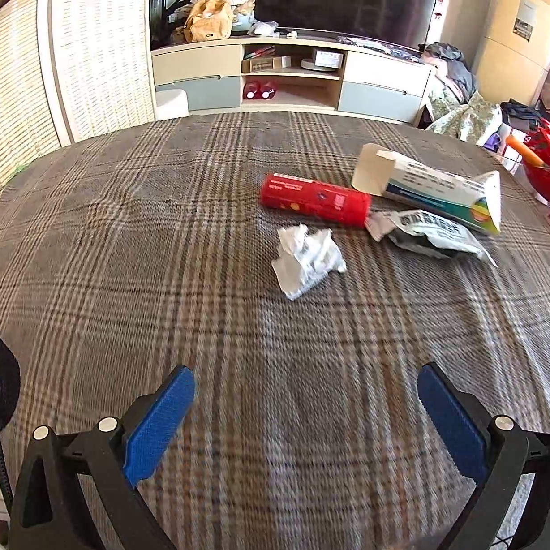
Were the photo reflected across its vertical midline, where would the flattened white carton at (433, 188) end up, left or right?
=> left
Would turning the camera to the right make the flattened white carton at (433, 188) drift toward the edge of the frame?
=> no
